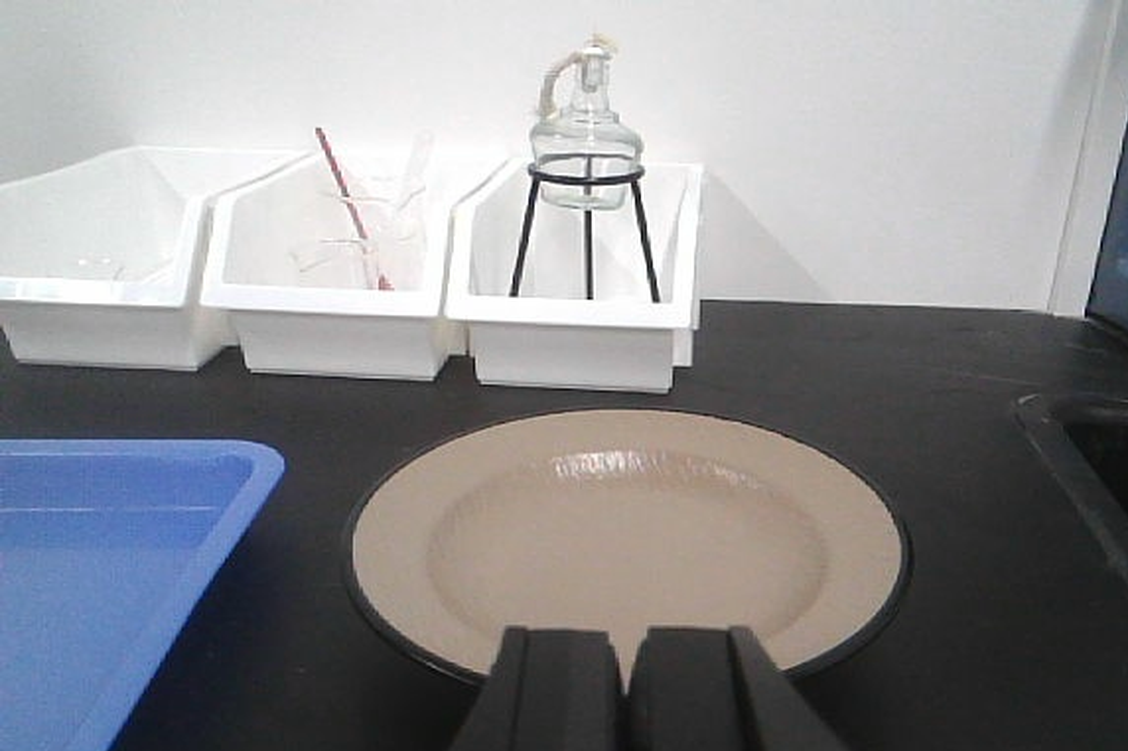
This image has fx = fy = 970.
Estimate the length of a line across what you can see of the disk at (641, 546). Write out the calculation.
Physical size ≈ 21.4 cm
Endpoints: (352, 546), (902, 546)
Size in the image = 902 - 352 = 550 px
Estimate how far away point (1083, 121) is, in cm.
73.9
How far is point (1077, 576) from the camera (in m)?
0.452
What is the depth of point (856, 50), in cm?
73.0
